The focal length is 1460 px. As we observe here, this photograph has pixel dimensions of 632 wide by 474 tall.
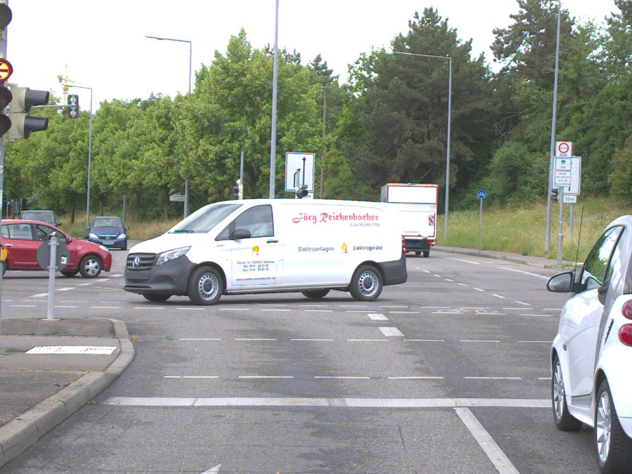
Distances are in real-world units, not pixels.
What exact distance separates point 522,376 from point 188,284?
37.9ft

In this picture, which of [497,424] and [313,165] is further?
[313,165]

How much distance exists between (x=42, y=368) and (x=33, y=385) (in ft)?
7.70

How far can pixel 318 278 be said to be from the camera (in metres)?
26.1

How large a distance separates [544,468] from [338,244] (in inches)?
689

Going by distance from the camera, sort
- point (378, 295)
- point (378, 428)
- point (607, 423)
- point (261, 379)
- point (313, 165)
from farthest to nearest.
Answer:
point (313, 165) > point (378, 295) > point (261, 379) > point (378, 428) > point (607, 423)

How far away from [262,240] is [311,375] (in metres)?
11.7

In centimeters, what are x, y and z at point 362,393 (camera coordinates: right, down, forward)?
(40, 134, 1253)

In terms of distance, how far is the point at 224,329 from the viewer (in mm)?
19378

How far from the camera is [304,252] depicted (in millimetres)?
25913

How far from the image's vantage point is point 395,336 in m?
18.6

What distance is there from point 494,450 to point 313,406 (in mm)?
2472

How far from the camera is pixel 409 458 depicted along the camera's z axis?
908 centimetres

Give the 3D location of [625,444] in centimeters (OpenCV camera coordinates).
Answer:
(173, 115, 811)

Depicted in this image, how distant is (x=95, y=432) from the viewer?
33.6 ft

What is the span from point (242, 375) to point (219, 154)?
54.7m

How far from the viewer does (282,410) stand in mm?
11433

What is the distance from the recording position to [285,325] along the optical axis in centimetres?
2010

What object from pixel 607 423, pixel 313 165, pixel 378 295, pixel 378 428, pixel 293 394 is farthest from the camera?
pixel 313 165

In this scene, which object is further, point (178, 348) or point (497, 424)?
point (178, 348)

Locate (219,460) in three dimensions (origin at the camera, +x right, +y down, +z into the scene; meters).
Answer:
(-0.60, 1.38, 9.06)

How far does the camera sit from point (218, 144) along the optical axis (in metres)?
68.2

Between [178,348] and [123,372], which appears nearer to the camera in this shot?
[123,372]
